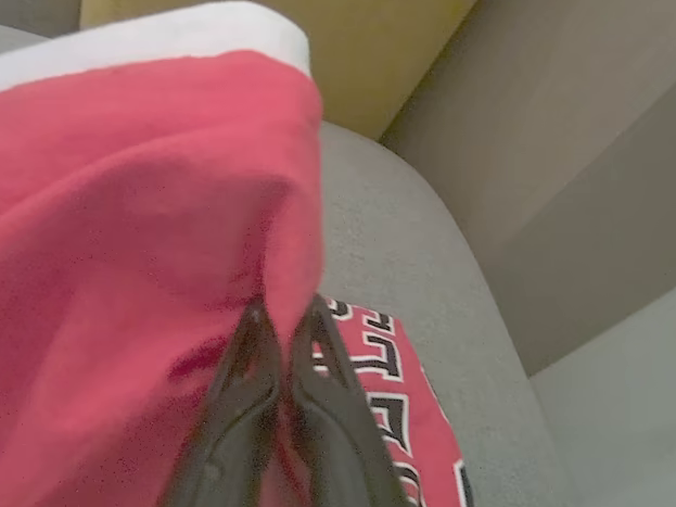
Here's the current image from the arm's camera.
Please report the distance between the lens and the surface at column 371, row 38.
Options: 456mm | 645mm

456mm

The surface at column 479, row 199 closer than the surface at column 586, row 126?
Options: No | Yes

No

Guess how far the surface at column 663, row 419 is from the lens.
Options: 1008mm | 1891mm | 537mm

537mm

